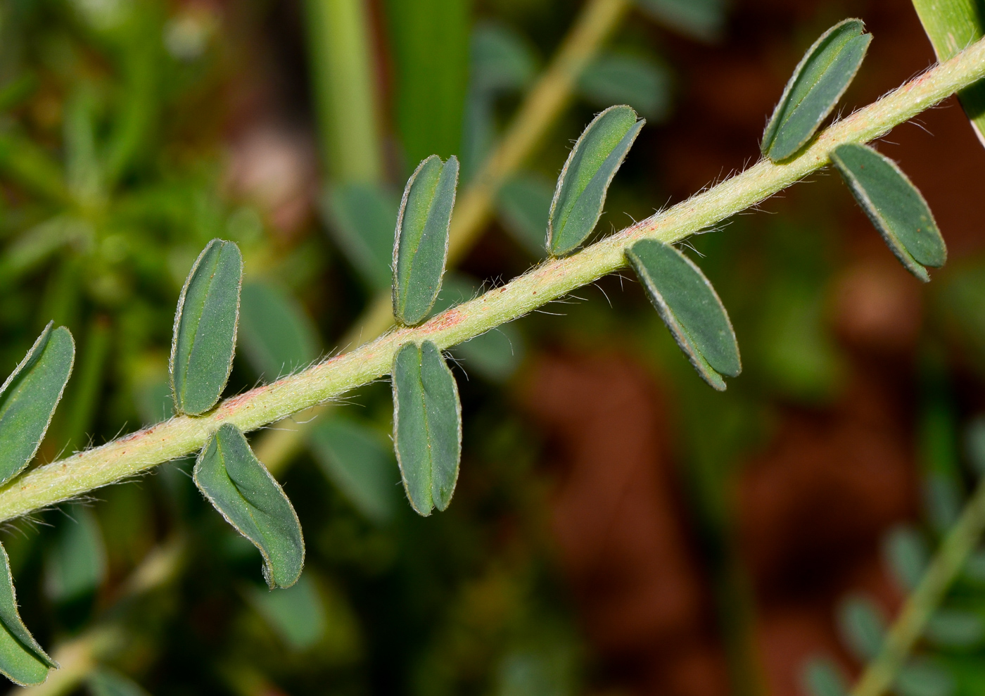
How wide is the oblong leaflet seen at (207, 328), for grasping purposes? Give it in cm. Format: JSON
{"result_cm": 0.3}

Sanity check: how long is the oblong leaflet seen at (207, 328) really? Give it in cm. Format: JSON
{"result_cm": 1.0}

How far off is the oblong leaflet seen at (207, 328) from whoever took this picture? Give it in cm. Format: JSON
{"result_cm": 7.7}

